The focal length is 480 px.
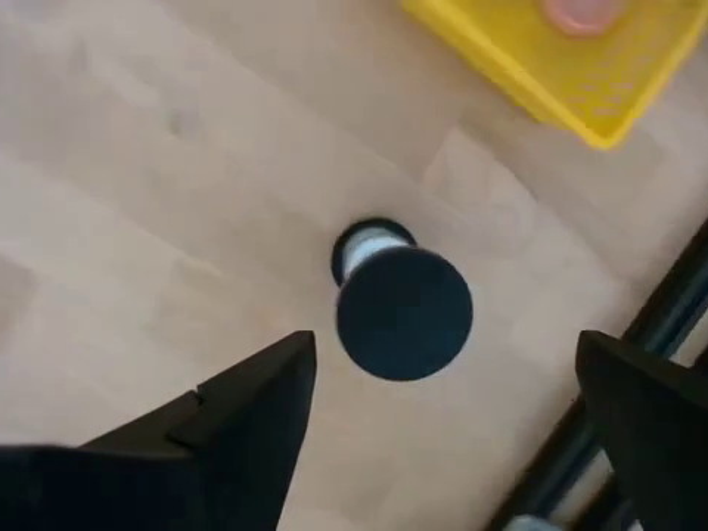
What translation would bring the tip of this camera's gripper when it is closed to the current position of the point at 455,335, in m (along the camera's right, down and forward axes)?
(0.012, 0.004, 0.046)

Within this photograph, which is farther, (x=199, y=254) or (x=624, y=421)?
(x=199, y=254)

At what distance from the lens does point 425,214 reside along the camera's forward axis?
250 mm

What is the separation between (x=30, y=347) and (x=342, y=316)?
0.19m

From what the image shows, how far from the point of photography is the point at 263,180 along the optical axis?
0.24m

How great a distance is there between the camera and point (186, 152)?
0.771 feet

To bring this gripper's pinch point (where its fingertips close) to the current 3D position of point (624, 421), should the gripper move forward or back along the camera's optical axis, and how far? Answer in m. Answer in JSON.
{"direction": "back", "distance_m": 0.025}

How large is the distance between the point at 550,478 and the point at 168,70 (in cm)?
30.0

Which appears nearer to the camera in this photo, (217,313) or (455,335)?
(455,335)

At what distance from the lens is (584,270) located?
10.35 inches

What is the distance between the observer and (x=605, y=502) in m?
0.29

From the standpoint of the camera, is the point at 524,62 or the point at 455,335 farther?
the point at 524,62

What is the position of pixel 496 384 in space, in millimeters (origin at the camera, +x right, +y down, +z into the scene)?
(84, 70, 275)

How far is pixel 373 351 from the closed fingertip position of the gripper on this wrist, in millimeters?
47

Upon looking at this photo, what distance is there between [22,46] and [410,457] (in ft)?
0.92

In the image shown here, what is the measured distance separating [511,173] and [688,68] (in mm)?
114

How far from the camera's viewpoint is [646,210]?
258 mm

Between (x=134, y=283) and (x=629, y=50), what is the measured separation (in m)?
0.26

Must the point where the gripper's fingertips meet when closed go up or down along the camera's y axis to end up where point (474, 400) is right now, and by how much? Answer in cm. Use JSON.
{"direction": "down", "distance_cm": 6.1}

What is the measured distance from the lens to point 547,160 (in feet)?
0.81

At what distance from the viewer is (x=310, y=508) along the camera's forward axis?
0.930 feet

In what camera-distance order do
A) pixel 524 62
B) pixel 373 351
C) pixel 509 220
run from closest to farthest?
1. pixel 373 351
2. pixel 524 62
3. pixel 509 220

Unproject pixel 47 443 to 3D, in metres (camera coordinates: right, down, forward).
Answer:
(-0.159, 0.093, 0.263)

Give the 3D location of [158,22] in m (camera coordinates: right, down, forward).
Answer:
(-0.087, -0.109, 0.222)

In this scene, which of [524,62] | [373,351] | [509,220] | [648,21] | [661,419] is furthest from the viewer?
[509,220]

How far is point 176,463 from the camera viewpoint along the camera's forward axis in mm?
55

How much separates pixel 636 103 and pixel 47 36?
0.833 feet
